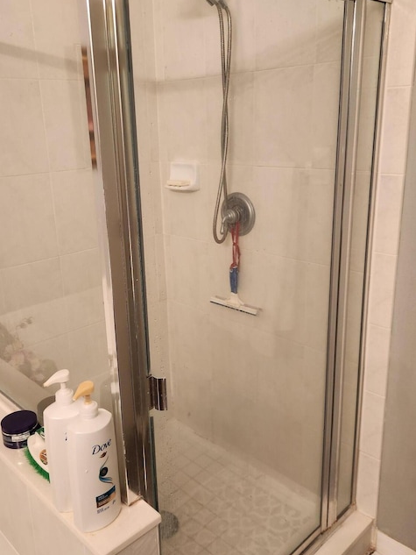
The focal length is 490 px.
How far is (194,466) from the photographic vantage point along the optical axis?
133cm

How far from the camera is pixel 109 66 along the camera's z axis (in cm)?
75

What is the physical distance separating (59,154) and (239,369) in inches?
37.1

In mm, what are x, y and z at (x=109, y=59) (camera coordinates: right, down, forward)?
(-151, -336, 749)

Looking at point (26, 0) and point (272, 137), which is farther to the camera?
point (272, 137)

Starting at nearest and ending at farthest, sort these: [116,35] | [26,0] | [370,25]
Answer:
[116,35] < [26,0] < [370,25]

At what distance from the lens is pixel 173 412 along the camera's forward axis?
1145mm

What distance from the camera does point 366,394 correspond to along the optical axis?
1.57 meters

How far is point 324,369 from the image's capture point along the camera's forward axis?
1529 millimetres

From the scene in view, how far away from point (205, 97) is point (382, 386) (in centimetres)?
101

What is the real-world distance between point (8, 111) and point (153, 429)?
2.66ft

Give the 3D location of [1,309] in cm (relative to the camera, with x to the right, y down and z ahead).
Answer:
(-58, 9, 138)

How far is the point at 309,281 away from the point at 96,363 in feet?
2.50

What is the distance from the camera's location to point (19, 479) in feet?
3.43

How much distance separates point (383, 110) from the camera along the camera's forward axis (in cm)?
133

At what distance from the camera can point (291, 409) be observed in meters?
1.62

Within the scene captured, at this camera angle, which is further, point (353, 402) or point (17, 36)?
point (353, 402)

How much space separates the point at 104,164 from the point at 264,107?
787mm

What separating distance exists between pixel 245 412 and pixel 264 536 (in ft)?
1.24

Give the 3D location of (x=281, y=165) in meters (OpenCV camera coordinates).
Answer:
(0.21, -0.33, 1.45)

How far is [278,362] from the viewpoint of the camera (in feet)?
5.27

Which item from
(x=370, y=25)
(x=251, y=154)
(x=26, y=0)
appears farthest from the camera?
(x=251, y=154)

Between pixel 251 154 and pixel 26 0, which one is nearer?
pixel 26 0
